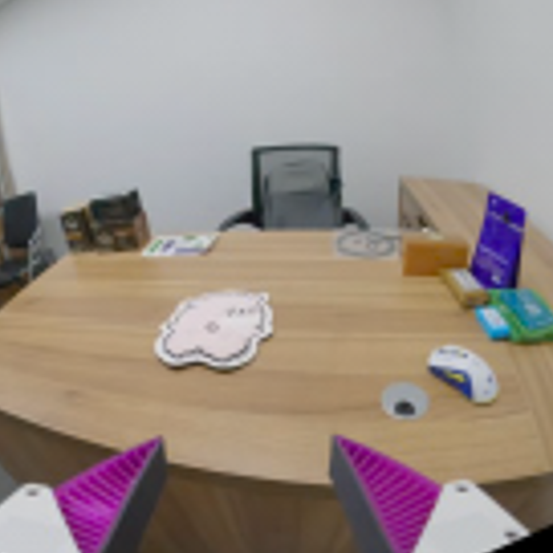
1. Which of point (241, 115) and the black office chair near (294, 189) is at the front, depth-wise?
the black office chair near (294, 189)
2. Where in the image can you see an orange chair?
can't see any orange chair
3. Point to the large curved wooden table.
(254, 367)
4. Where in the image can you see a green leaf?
no green leaf visible
